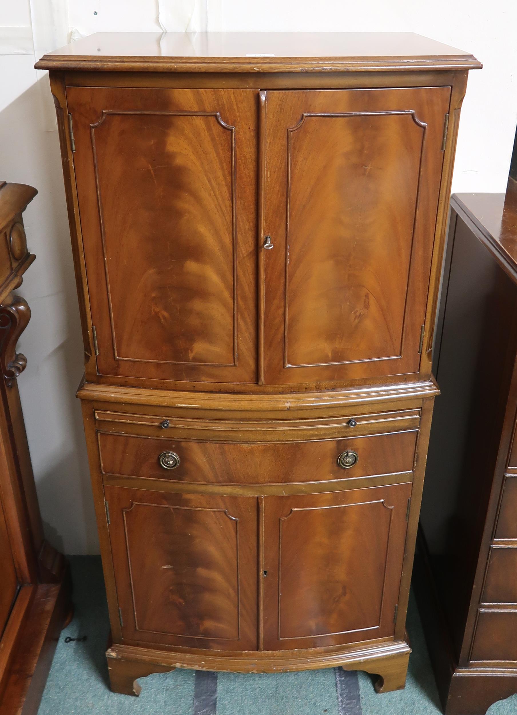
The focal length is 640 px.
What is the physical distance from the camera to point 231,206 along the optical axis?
1103 mm

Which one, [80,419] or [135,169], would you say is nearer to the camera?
[135,169]

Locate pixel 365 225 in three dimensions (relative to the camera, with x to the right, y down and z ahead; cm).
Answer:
(19, -23, 113)

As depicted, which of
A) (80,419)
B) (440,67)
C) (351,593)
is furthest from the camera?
(80,419)

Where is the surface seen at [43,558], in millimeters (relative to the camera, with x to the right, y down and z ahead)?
(-586, 546, 1747)

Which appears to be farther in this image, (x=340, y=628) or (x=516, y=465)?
(x=340, y=628)

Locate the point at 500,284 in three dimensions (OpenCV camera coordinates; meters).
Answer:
(0.47, -0.14, 1.26)

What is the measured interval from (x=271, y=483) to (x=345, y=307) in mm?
411

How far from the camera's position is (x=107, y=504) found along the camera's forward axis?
1405 mm

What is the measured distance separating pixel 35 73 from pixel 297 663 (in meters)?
1.48

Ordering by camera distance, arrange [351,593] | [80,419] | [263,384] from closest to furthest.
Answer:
[263,384], [351,593], [80,419]

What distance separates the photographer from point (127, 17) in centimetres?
137

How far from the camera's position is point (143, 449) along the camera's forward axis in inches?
52.6

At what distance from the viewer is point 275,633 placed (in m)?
1.52

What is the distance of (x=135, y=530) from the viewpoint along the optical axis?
1.43 m

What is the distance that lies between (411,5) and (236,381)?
888 mm

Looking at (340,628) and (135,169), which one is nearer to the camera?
(135,169)

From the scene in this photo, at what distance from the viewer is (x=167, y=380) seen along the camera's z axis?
127cm

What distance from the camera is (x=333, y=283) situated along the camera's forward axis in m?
1.17

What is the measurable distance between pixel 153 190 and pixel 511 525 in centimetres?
99

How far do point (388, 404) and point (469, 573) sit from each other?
47 cm

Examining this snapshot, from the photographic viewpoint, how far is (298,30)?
4.53 feet

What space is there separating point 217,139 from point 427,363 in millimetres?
591
